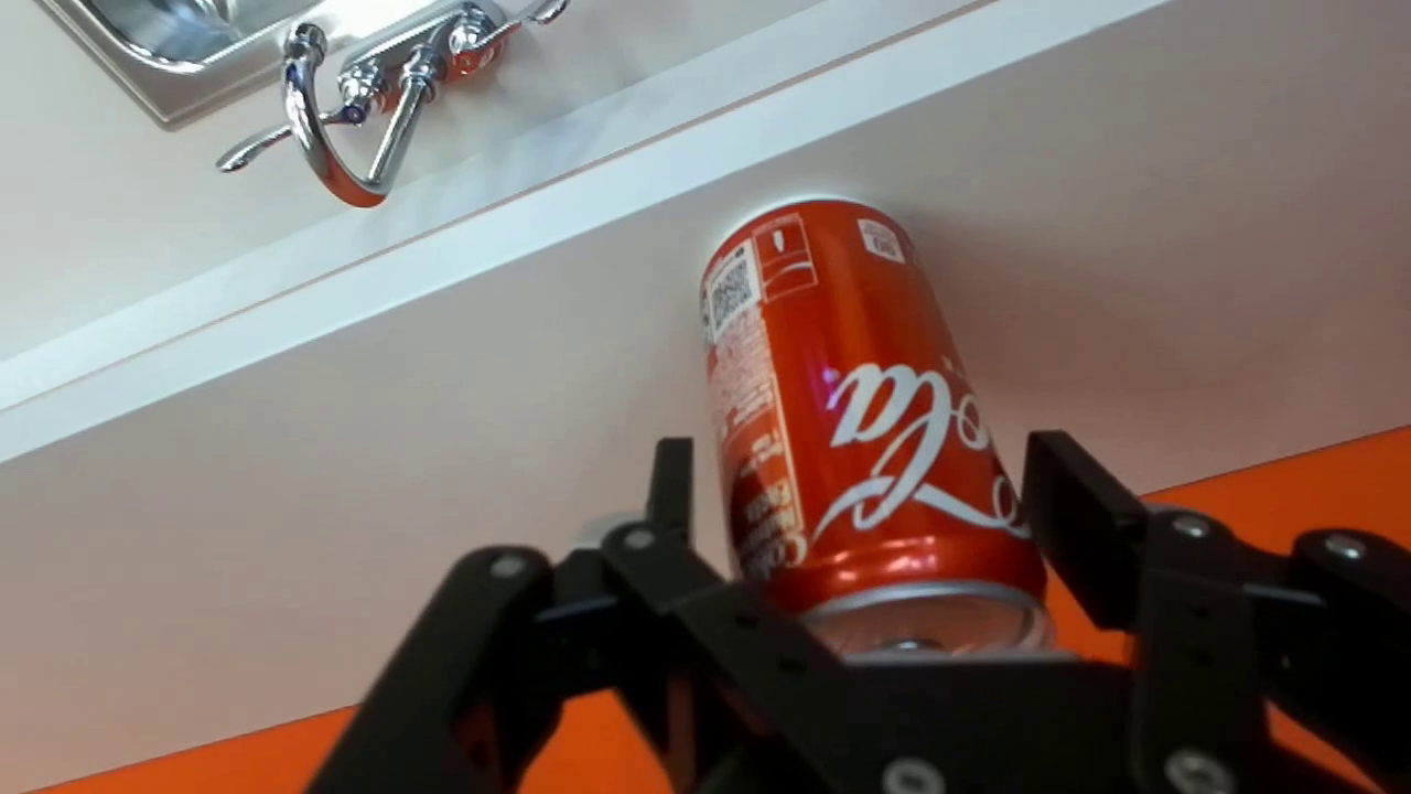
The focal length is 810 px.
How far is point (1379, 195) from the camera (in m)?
0.21
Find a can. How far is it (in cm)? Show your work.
Position in the image: (843, 321)
Opposite edges: (723, 500), (977, 403)
Size in the image = √((977 - 723)² + (500 - 403)²) = 272 px
Actual size ≈ 5.4 cm
Distance = focal length × actual size / size in the image = 810 × 5.4 / 272 = 16.1 cm
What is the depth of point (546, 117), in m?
0.70
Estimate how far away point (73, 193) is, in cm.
72.1
